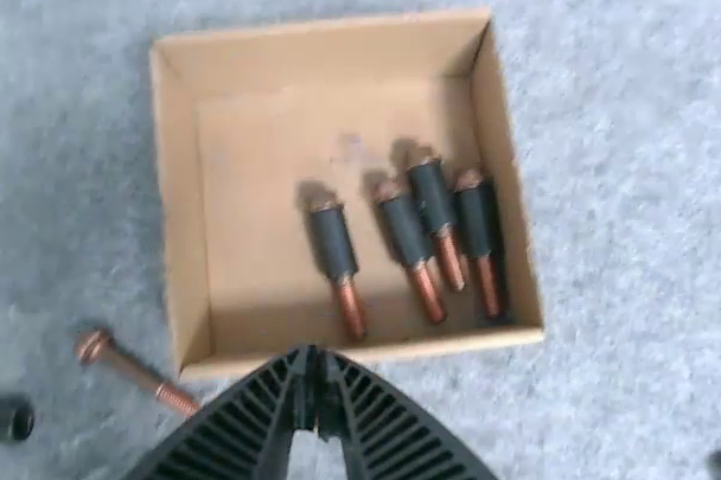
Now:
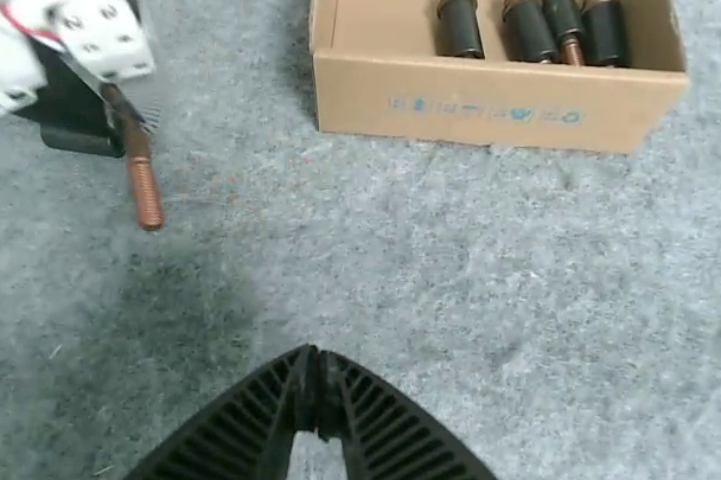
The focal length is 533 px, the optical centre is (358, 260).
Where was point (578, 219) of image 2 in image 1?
[466, 420]
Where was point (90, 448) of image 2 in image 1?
out of view
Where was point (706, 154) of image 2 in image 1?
[583, 323]
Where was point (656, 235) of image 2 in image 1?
[537, 423]
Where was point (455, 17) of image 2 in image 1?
[325, 230]
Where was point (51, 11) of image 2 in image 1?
out of view
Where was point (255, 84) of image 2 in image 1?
[145, 326]
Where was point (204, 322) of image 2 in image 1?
out of view
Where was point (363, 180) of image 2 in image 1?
hidden
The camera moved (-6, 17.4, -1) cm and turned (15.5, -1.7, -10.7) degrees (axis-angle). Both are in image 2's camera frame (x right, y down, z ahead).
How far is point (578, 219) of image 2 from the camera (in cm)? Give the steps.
Match in image 1: (466, 420)
Lens distortion: small
Corrected for the turn = (466, 420) rotated by (-15.5, 1.7, 10.7) degrees = (448, 619)
Shift in y = 619 - 219 = 400 px
Pixels from centre = 619 - 260 = 359 px
Depth = (focal length * move down - pixels from centre * move ahead) / shift = (533 * 17.4 - 359 * (-1)) / 400 = (9274.2 - (-359)) / 400 = 9633.2 / 400 = 24.1 cm
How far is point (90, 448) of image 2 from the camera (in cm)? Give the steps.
Match in image 1: out of view, so can't triangulate
Depth ≈ 19.9 cm
